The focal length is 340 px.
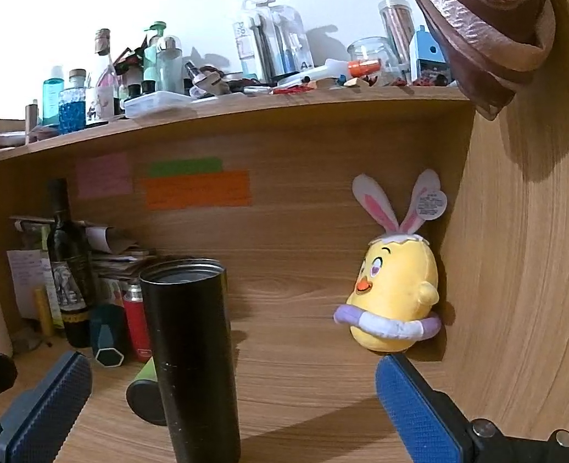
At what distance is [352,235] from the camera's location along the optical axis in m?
0.593

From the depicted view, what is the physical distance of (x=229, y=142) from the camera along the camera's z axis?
58.7 cm

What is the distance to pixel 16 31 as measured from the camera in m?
0.593

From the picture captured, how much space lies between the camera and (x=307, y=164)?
1.898 feet

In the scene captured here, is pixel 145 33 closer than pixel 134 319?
No

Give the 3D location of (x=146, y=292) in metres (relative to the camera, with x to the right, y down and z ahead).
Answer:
(-0.092, 0.041, 0.213)

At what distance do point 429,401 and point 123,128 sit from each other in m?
0.425

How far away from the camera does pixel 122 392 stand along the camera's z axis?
1.255 feet

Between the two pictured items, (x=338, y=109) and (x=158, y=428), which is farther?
(x=338, y=109)

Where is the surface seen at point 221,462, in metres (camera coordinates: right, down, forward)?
(-0.048, 0.199, 0.240)

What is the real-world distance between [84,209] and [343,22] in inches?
25.82

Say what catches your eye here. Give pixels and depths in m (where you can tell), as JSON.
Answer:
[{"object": "wooden side wall", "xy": [567, 281]}, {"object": "yellow chick plush", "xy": [395, 303], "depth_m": 0.436}]

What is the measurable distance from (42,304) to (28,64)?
628 mm

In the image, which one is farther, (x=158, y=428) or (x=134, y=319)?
(x=134, y=319)

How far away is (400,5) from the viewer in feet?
1.427

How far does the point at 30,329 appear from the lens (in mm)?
527

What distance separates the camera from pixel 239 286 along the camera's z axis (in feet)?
2.097

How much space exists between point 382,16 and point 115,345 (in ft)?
2.204
